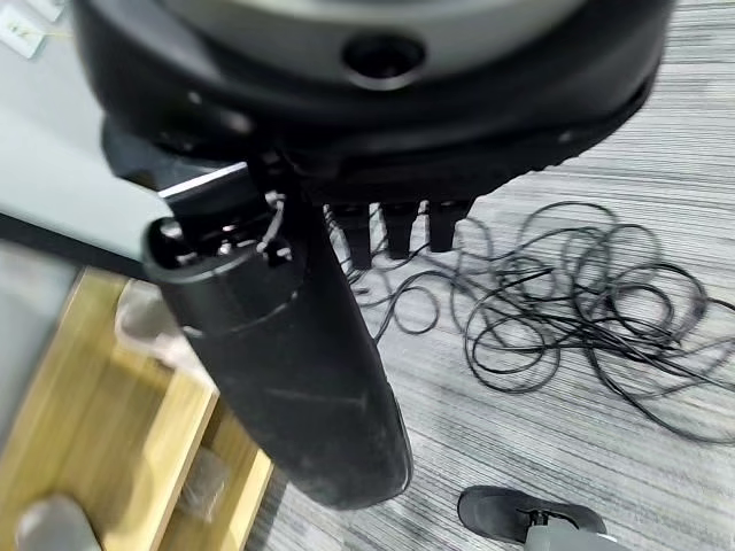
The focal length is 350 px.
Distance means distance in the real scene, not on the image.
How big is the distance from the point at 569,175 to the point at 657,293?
0.743ft

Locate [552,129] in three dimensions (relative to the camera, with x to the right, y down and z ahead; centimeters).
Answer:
(2.7, -2.3, 5.1)

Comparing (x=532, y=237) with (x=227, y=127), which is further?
(x=532, y=237)

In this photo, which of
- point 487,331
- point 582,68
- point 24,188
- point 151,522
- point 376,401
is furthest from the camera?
point 487,331

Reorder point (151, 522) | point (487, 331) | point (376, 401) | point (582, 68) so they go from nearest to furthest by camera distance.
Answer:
point (582, 68), point (376, 401), point (151, 522), point (487, 331)

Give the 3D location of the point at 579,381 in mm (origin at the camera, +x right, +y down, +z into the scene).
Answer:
(301, 134, 491)

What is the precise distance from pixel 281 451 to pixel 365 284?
0.60 m

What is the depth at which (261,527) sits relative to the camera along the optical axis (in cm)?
62.7

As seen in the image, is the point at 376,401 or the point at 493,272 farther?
the point at 493,272

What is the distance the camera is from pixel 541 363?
0.52m

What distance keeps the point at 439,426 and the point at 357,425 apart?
1.734ft

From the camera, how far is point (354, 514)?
1.877 feet

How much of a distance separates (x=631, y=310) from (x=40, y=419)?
32.11 inches

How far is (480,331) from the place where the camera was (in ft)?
1.84

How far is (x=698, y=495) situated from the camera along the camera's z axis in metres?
0.41

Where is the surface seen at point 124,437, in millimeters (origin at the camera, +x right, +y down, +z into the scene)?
(-317, 198, 452)

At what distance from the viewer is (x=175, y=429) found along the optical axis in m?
0.42

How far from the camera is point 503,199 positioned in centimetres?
60.5

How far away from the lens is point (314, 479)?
0.08 meters

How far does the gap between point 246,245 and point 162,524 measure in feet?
1.62

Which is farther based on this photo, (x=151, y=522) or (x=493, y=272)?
(x=493, y=272)

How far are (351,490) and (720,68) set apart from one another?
816 mm

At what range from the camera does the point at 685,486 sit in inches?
16.48
